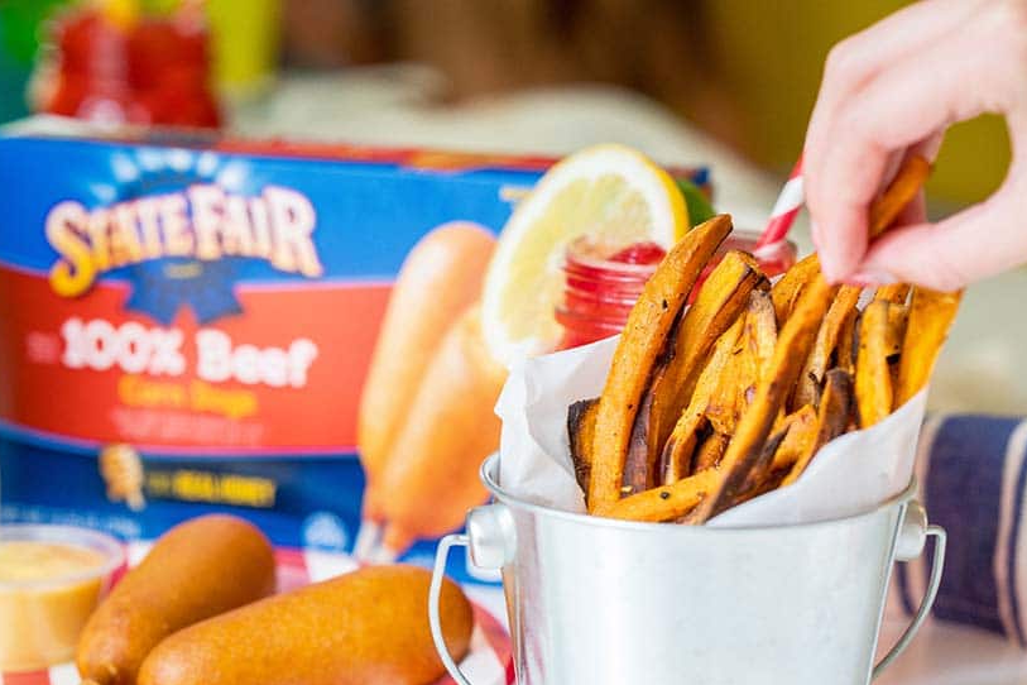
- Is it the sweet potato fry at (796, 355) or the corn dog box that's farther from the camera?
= corn dog box
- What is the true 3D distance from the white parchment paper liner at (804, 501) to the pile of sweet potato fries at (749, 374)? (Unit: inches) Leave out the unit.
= 1.7
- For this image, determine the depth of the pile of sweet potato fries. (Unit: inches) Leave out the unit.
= 22.9
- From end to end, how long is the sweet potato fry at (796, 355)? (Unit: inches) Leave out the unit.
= 3.8
